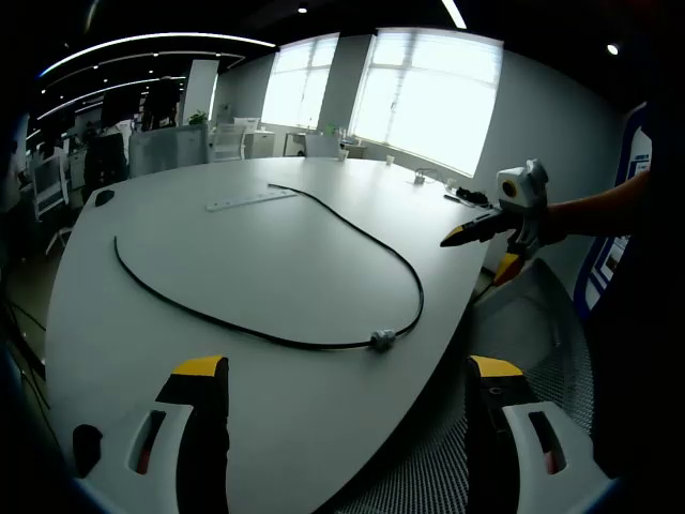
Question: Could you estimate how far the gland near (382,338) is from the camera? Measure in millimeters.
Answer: 270 millimeters

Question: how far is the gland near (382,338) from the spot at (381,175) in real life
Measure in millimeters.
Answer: 1251 millimeters

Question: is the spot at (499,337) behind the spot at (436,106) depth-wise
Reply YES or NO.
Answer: NO

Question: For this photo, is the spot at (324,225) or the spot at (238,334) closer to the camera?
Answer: the spot at (238,334)

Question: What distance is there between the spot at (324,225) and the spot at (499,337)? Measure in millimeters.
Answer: 445 millimeters

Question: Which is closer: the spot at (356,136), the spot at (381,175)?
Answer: the spot at (381,175)

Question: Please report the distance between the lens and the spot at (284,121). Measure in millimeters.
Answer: 3785 millimeters

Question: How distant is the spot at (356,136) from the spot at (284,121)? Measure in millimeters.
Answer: 1892 millimeters

